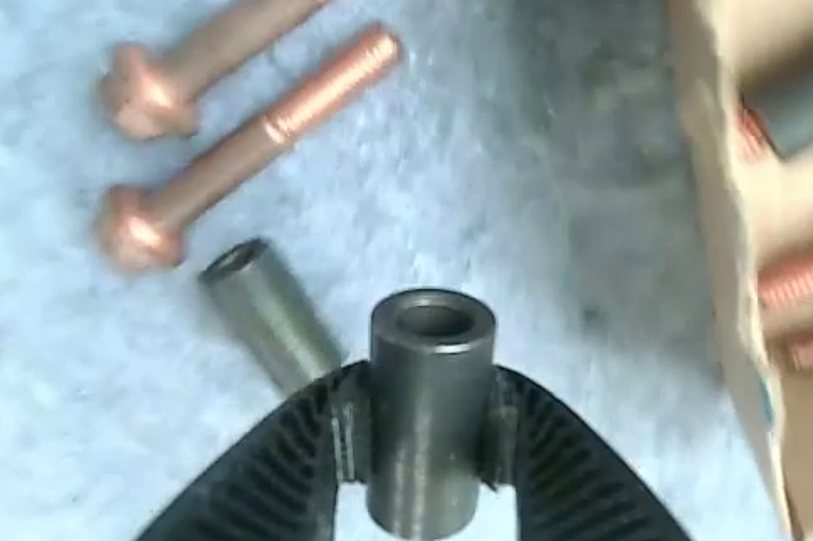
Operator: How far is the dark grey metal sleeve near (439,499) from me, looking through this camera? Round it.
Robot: 11 centimeters
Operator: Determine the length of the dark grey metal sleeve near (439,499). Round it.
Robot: 4 centimeters
